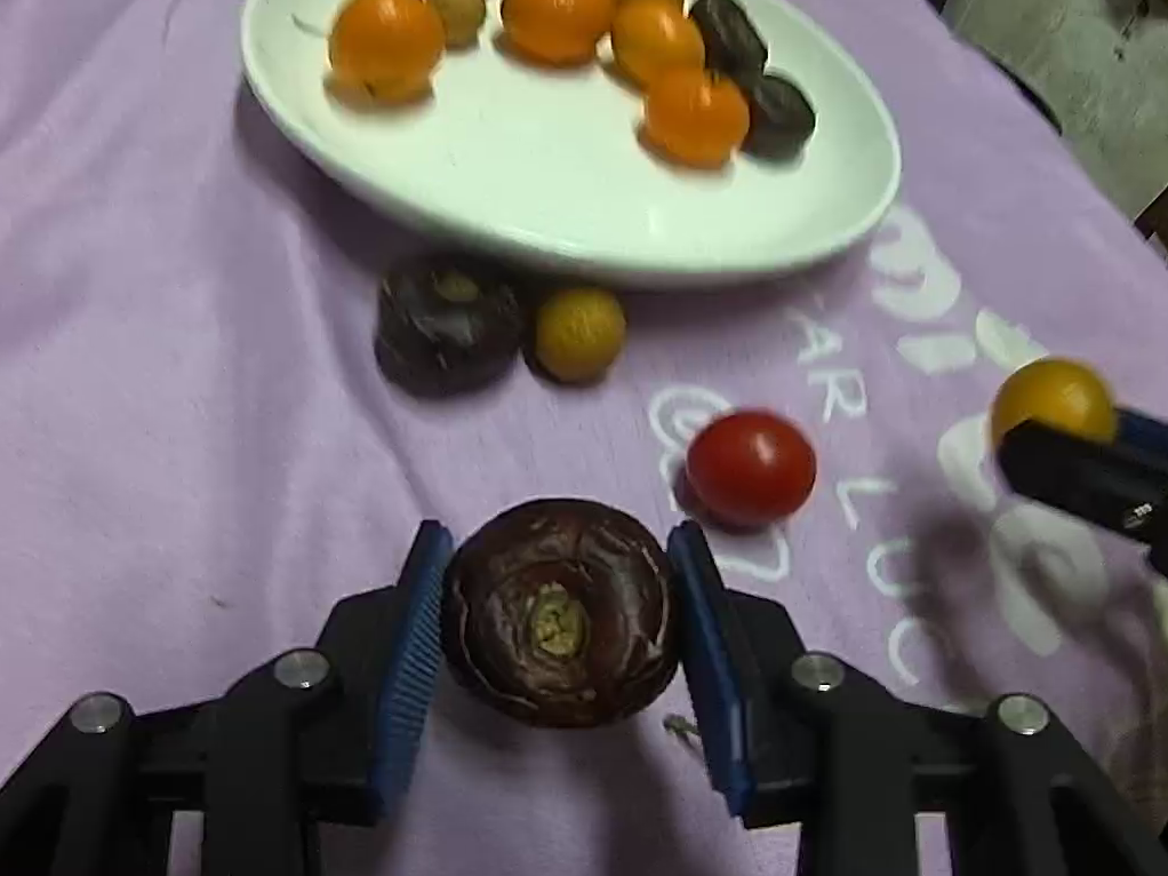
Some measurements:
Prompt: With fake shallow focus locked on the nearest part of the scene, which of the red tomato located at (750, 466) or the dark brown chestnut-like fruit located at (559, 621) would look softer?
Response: the red tomato

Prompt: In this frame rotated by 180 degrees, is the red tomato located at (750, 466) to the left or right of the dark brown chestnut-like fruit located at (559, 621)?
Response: left

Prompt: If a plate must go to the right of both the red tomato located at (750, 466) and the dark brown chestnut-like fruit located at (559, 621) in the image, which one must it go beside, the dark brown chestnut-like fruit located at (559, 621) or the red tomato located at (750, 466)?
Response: the red tomato

